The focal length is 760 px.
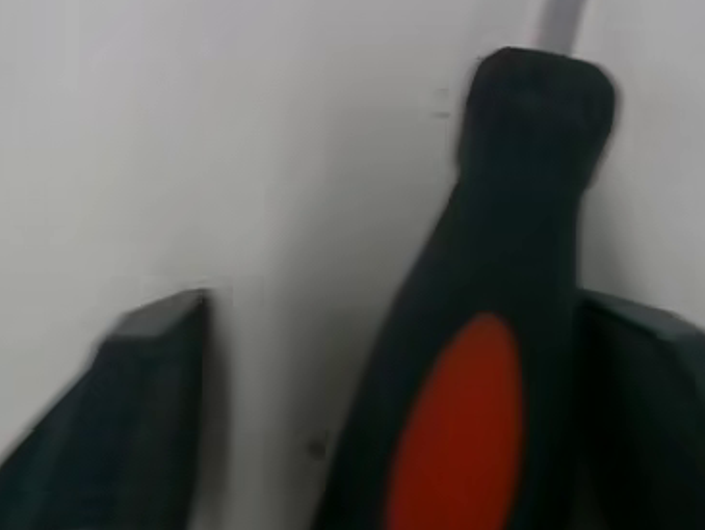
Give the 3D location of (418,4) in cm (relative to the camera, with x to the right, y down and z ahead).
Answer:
(1.1, -4.2, 12.3)

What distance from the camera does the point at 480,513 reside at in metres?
0.074

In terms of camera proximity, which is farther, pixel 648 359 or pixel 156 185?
pixel 156 185

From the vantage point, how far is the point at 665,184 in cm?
10.2

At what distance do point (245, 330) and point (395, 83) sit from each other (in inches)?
1.75

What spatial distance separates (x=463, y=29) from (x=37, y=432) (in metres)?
0.086

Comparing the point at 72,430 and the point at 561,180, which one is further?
the point at 561,180

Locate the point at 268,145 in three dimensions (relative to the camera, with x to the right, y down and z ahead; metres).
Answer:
(-0.012, -0.017, 0.110)

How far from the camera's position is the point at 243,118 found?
11.3cm

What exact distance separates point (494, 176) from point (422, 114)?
0.020 metres

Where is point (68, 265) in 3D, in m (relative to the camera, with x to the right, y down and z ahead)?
(-0.038, 0.000, 0.101)

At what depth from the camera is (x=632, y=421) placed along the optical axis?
0.083m

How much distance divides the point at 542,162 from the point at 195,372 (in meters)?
0.050

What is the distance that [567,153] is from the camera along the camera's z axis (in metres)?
0.096

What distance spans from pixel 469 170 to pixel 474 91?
0.013m

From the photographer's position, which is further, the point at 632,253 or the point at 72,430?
the point at 632,253

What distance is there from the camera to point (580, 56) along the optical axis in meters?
0.116

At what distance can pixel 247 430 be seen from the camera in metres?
0.092

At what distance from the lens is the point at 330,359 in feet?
0.310

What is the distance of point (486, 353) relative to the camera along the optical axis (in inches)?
3.18
